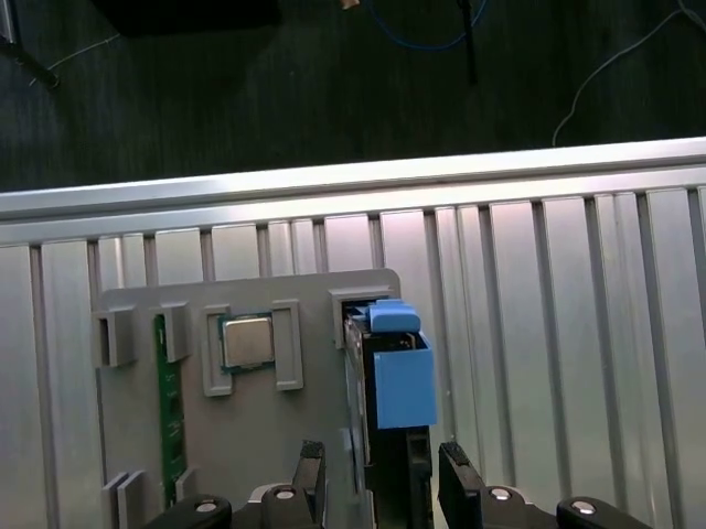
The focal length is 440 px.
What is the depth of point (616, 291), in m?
0.314
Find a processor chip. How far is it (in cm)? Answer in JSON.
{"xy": [246, 341], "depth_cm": 28.6}
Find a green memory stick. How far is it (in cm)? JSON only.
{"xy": [170, 397], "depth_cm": 27.6}
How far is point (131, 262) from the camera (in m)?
0.300
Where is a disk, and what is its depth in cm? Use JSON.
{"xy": [396, 380], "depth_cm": 14.8}
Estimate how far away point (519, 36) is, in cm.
115.6
